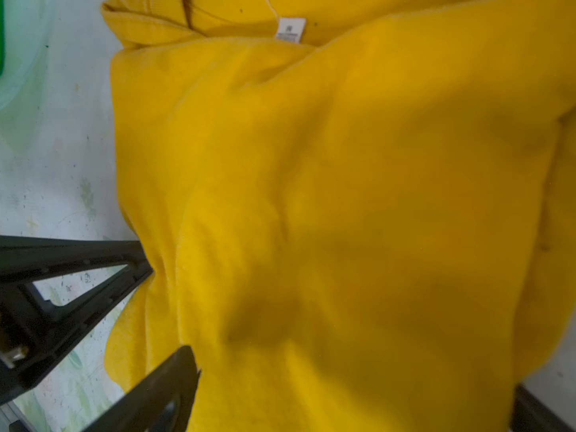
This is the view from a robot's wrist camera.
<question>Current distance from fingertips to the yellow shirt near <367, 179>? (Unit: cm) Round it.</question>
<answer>6 centimetres</answer>
